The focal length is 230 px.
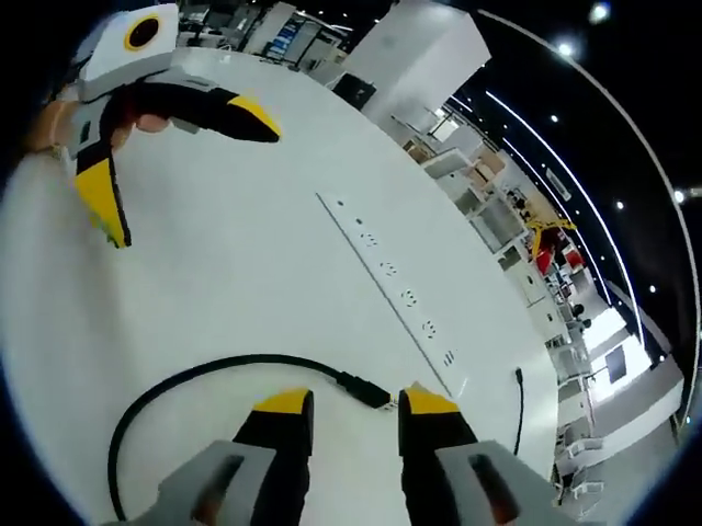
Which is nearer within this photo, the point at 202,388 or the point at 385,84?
the point at 202,388

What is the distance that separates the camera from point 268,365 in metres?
0.140

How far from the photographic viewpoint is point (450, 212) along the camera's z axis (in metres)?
0.639

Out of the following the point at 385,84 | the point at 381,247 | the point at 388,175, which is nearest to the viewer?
the point at 381,247

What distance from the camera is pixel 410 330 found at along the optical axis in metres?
0.237

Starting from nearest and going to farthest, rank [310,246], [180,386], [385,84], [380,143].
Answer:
[180,386], [310,246], [380,143], [385,84]

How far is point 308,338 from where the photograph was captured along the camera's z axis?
0.558 feet

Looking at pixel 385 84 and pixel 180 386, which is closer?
pixel 180 386

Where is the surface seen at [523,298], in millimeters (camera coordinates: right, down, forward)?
(1536, 186, 1686)

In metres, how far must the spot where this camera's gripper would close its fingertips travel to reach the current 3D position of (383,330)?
0.092

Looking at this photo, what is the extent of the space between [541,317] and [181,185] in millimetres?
2400

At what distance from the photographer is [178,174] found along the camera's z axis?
0.172m

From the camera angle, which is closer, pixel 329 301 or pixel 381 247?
pixel 329 301

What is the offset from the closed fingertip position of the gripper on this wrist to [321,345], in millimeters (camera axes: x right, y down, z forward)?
(-36, -3, 45)

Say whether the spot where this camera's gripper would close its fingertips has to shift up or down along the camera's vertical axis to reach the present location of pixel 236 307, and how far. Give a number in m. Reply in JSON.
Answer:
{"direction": "up", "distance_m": 0.034}

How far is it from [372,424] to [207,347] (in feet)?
0.433

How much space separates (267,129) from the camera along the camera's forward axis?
129 millimetres

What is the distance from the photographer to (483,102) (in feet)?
12.043

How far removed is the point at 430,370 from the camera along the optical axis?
0.223 meters

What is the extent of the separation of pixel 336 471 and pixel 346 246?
220 millimetres

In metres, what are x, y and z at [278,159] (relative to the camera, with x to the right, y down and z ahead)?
(-0.106, -0.166, 0.281)

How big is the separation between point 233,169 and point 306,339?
0.685ft

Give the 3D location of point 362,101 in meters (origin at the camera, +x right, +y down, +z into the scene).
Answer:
(0.095, -1.958, 2.018)

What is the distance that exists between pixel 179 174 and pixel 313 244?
169 mm

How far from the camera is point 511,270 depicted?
67.75 inches

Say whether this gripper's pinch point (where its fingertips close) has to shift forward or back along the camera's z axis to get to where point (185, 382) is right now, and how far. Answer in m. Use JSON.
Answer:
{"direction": "back", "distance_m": 0.026}

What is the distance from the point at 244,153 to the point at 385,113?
2742mm
